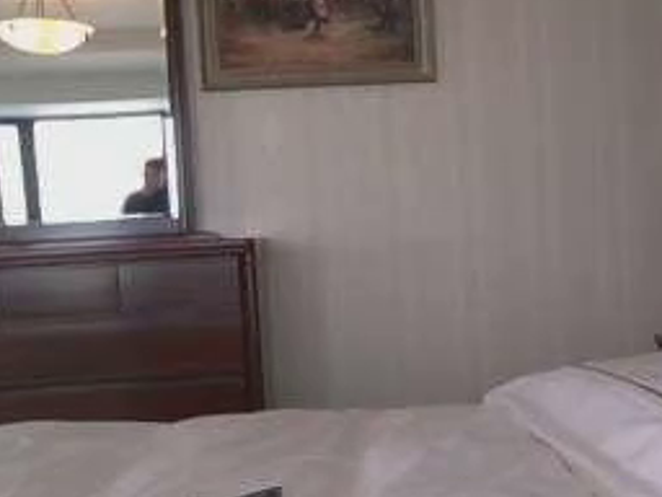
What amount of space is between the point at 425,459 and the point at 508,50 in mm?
2637

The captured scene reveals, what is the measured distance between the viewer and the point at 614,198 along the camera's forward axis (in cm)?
354.9

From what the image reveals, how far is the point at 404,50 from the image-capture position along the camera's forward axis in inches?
139.29

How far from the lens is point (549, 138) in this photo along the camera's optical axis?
3547 millimetres

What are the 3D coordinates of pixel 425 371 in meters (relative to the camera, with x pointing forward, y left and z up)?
(3.562, -0.338, -0.435)

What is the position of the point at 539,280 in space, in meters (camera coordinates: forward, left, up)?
(3.555, -0.744, -0.116)

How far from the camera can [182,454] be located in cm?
127.1

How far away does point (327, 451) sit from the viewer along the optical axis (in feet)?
4.18

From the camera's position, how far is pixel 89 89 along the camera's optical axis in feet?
11.56

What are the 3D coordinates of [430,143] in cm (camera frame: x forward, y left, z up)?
(354.8, -35.4, 36.5)

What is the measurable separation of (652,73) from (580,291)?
0.82m

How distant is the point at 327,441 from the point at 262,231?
2234mm

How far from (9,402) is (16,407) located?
2.7 centimetres

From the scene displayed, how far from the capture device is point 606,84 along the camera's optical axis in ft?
11.63

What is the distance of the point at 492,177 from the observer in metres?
3.55

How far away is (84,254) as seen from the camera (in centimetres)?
307.3

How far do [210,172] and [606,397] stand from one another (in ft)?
8.20
